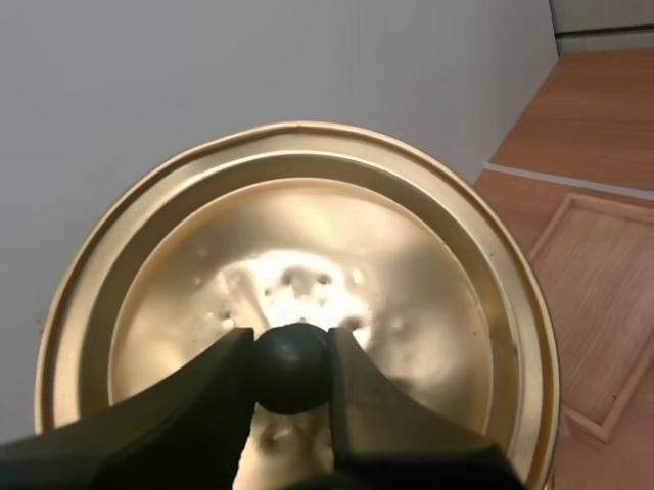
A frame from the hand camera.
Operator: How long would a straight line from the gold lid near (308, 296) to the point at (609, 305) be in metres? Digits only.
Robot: 0.534
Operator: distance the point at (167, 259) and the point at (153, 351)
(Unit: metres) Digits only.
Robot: 0.032
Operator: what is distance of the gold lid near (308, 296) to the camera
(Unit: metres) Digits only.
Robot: 0.140
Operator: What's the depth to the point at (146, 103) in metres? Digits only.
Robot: 0.326
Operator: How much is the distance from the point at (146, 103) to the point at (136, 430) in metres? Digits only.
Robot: 0.322
